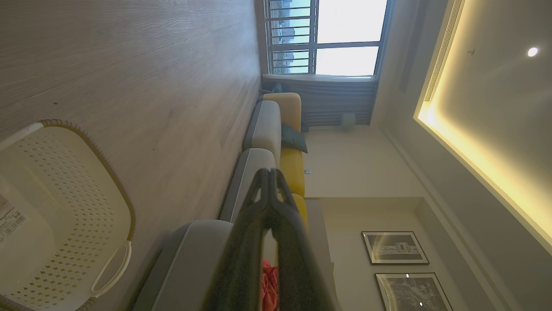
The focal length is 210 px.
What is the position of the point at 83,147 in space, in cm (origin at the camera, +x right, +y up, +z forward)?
(-34.0, 0.2, 36.5)

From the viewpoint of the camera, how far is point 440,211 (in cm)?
268.6

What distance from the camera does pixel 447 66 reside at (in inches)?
118.12

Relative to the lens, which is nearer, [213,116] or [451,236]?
[213,116]

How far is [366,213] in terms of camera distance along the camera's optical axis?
300.7 cm

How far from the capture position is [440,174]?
2.905 m

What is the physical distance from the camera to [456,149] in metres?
2.674

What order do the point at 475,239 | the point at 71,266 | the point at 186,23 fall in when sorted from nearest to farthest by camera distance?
the point at 71,266
the point at 186,23
the point at 475,239

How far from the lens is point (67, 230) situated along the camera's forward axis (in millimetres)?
440

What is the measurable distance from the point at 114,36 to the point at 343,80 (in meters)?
3.898

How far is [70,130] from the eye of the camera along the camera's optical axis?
33.7cm

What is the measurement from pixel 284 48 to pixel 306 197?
280.9 centimetres

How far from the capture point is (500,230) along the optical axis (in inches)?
77.14

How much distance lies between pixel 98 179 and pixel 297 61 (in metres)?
4.212

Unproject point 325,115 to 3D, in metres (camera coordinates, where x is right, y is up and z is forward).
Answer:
(1.033, 0.669, 4.208)

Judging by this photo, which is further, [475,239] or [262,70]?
[262,70]

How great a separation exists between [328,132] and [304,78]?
1.132 meters

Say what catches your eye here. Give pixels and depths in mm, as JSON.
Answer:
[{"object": "basket", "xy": [64, 215], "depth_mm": 434}, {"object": "seat", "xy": [189, 254], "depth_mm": 695}]
